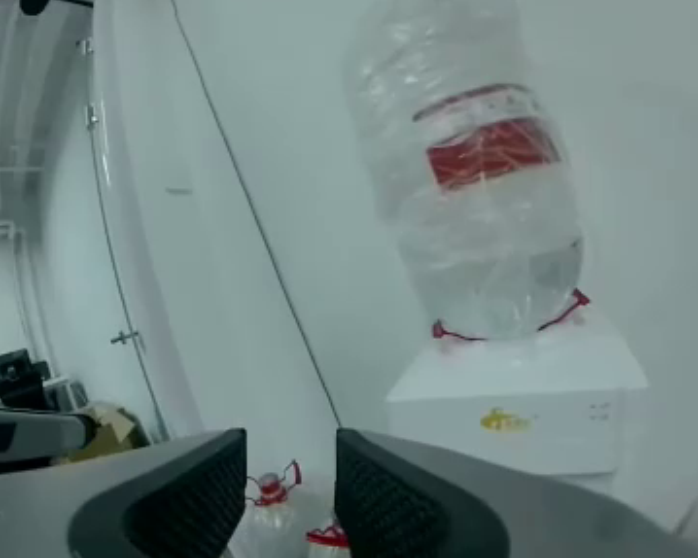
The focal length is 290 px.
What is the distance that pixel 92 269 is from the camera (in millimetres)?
1484

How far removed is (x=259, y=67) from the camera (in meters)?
0.676

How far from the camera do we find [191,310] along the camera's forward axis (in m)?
0.772

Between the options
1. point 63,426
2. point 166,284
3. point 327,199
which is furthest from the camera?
point 166,284

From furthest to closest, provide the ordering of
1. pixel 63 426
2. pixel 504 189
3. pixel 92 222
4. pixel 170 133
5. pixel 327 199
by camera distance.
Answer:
pixel 92 222 > pixel 170 133 > pixel 327 199 > pixel 504 189 > pixel 63 426

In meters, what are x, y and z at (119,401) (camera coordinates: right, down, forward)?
(-1.648, 0.912, 1.648)

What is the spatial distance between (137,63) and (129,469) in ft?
4.155

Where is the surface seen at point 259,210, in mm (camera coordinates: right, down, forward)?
(-234, -184, 748)

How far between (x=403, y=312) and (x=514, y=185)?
1.219ft

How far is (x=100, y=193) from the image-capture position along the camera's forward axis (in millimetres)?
649

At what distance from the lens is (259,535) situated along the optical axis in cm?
61.0

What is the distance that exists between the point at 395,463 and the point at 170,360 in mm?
797

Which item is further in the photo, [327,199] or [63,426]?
[327,199]

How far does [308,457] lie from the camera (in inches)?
31.62

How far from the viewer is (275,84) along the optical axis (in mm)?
666

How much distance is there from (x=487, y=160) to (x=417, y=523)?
1.058 feet

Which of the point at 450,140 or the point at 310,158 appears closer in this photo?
the point at 450,140

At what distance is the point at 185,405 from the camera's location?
688mm

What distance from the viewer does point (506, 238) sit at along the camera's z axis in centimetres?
31.0

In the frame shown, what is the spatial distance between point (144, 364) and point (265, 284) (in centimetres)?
40.0

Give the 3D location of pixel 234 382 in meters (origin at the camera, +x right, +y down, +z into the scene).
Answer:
(-0.348, 0.323, 0.833)

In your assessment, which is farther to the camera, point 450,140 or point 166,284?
point 166,284

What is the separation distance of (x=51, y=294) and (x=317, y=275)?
361.1 cm
